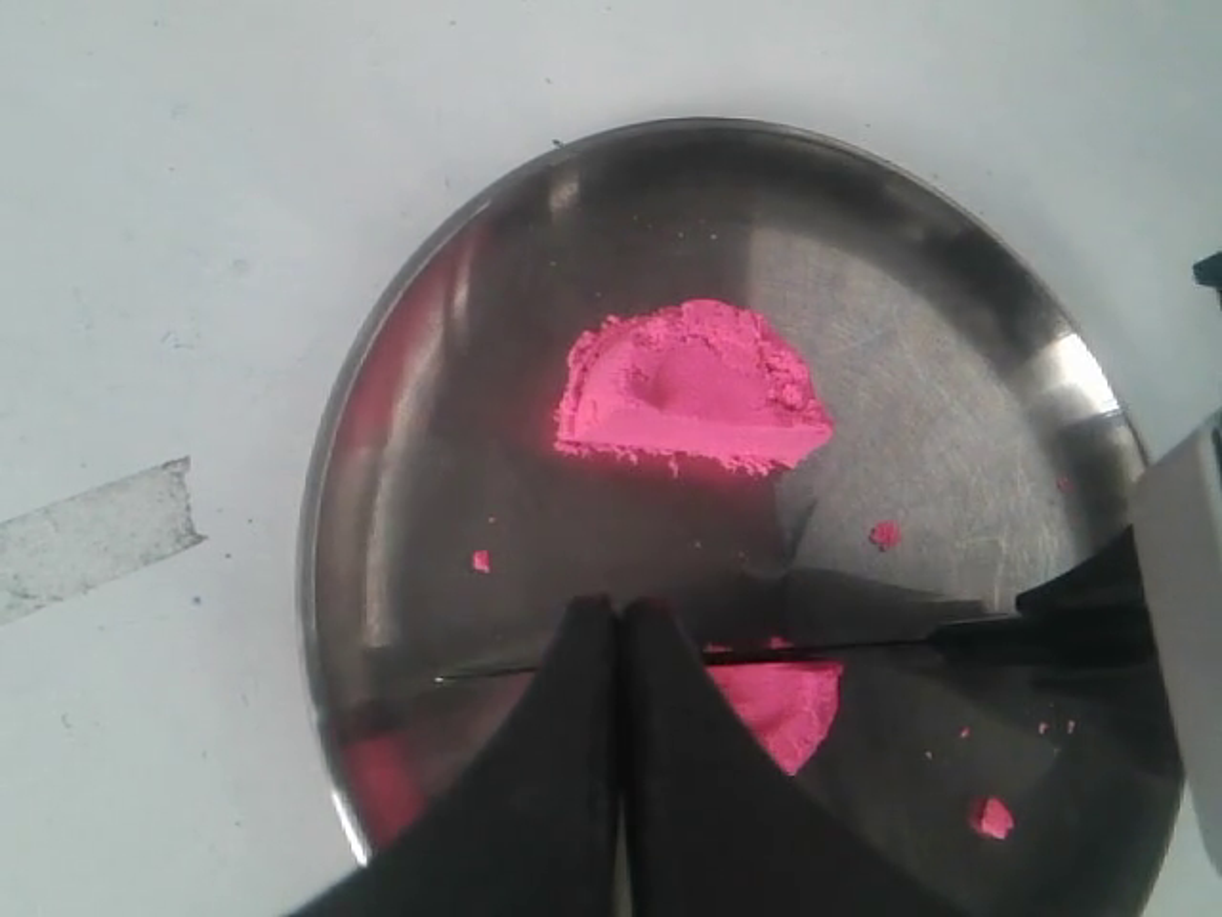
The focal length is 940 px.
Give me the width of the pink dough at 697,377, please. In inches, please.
About 1.6 inches.
